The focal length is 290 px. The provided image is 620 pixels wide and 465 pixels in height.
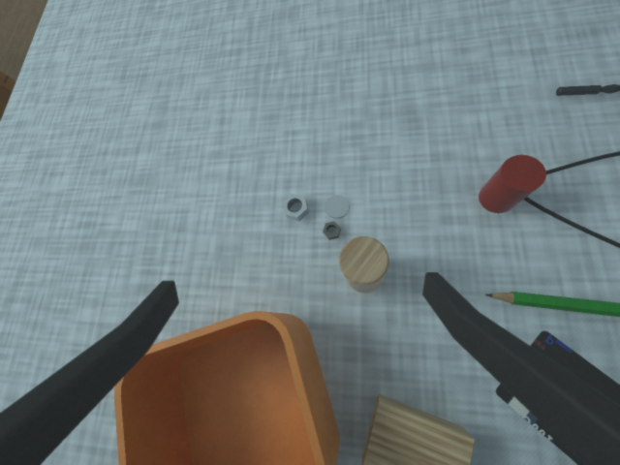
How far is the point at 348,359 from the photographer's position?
212 millimetres

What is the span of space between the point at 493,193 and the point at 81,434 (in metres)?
0.36

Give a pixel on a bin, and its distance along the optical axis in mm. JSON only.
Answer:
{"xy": [229, 398], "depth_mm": 217}

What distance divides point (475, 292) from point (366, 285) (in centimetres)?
9.4

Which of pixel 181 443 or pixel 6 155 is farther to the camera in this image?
pixel 6 155

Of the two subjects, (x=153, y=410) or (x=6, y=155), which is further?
(x=6, y=155)

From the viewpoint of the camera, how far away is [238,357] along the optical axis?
0.22 meters

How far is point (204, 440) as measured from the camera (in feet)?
0.69

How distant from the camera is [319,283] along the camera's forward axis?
23.2 centimetres

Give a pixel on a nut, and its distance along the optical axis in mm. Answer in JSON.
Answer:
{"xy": [330, 226], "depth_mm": 240}

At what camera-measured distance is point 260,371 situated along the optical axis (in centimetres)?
21.8

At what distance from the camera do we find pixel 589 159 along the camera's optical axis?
218 mm

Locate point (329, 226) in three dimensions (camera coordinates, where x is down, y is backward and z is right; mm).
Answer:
(-5, -240, 16)

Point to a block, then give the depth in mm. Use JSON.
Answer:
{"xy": [414, 437], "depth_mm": 175}

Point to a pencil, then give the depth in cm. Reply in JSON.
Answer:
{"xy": [559, 303], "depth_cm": 19.1}

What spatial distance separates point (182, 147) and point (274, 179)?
0.354 feet

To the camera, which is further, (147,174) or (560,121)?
(147,174)

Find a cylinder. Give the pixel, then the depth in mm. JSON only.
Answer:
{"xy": [364, 263], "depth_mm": 172}

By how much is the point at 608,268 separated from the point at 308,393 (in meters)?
0.22

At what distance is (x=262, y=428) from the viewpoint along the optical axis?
207 millimetres

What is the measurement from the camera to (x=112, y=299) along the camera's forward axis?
0.26 m

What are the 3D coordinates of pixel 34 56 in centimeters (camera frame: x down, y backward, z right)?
(-23.1, -38.5, -36.2)
